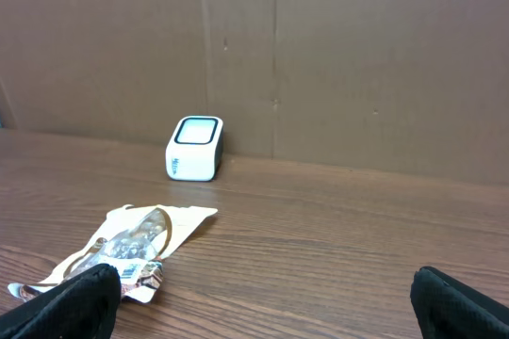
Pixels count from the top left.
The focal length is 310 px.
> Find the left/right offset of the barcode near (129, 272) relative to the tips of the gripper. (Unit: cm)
left: 13.8
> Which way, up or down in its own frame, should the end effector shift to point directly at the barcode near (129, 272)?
down
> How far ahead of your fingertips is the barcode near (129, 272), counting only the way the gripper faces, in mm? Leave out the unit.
158
